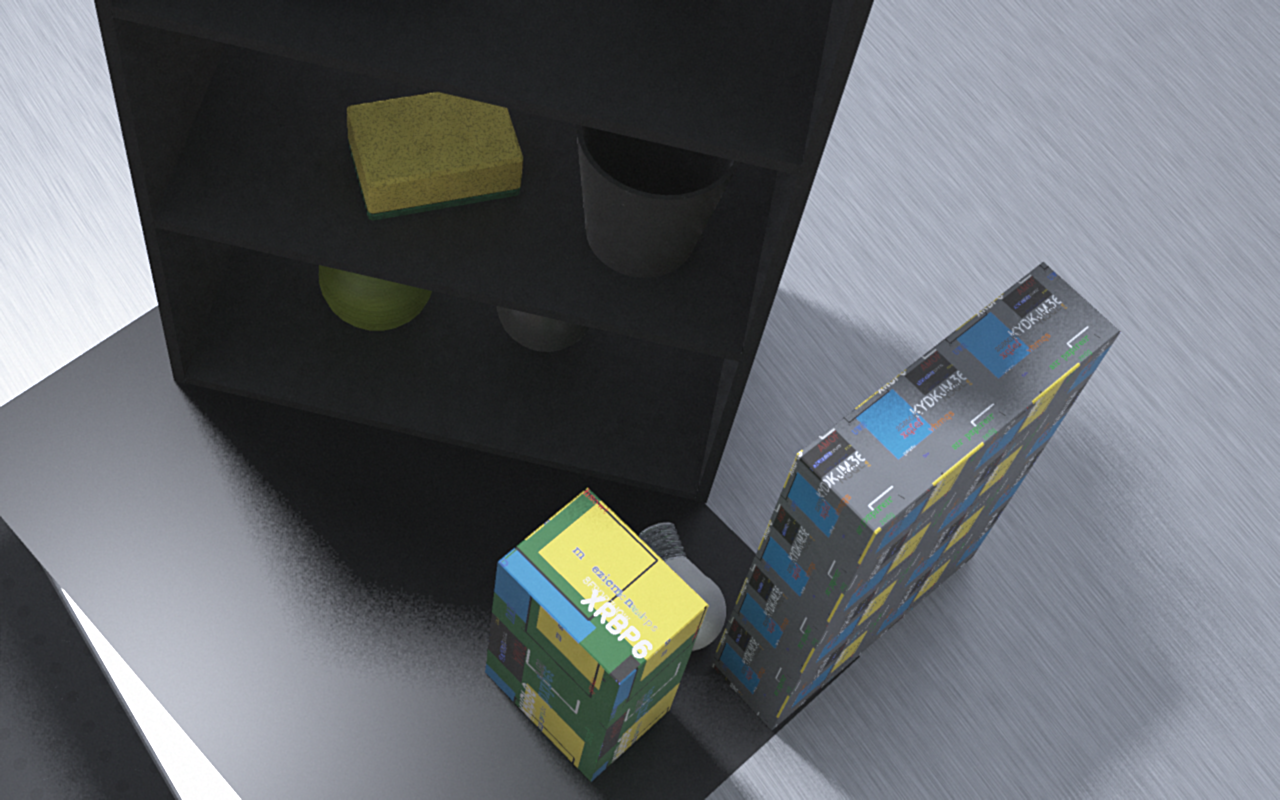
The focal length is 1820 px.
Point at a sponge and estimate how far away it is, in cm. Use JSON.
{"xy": [432, 153], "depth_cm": 102.7}
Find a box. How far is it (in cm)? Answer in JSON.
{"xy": [906, 490], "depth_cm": 88.3}
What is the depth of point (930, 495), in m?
0.899
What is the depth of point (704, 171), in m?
1.034
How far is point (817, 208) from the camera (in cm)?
131.4
